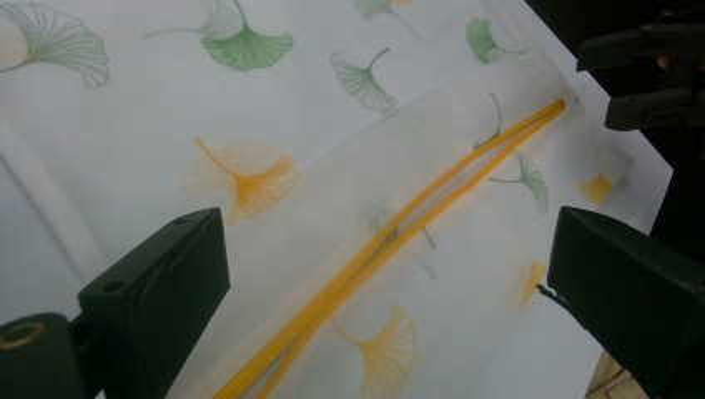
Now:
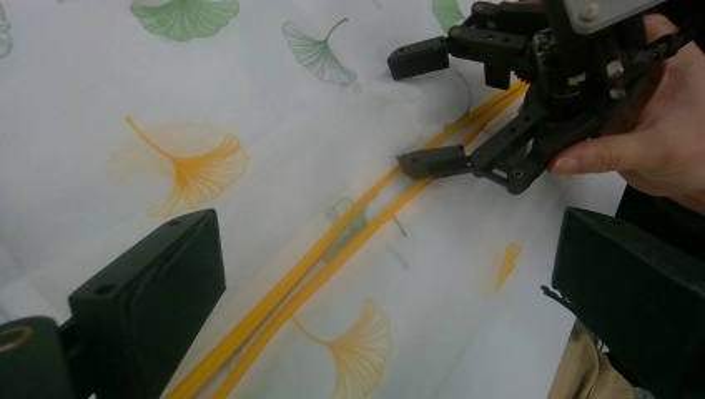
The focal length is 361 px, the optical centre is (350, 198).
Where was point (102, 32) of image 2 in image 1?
[181, 65]
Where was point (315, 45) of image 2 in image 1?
[359, 74]
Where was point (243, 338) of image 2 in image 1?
[289, 333]
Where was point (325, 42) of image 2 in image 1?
[368, 70]
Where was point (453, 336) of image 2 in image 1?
[475, 346]
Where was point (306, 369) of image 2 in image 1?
[341, 365]
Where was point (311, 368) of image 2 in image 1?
[346, 364]
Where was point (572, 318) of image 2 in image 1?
hidden
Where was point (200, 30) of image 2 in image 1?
[259, 62]
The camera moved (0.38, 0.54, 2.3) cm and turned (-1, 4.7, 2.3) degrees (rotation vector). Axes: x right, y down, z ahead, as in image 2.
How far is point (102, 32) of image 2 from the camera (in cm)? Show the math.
Same point in image 1: (181, 65)
Lens distortion: small
Without the rotation = (181, 65) rotated by (1, -4.7, -2.3) degrees = (136, 60)
Shift in x = 136 − 102 = 34 px
Pixels from centre = 136 − 350 = -214 px
Depth = (focal length × move right − pixels from centre × move ahead) ÷ shift = (361 × 0.38 − (-214) × 2.3) ÷ 34 = (137.18 − (-492.2)) ÷ 34 = 629.38 ÷ 34 = 18.5 cm
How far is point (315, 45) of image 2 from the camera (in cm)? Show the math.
Same point in image 1: (359, 74)
Lens distortion: small
Without the rotation = (359, 74) rotated by (1, -4.7, -2.3) degrees = (324, 67)
Shift in y = 67 − 45 = 22 px
Pixels from centre = 67 − 198 = -131 px
Depth = (focal length × move down − pixels from centre × move ahead) ÷ shift = (361 × 0.54 − (-131) × 2.3) ÷ 22 = (194.94 − (-301.3)) ÷ 22 = 496.24 ÷ 22 = 22.6 cm
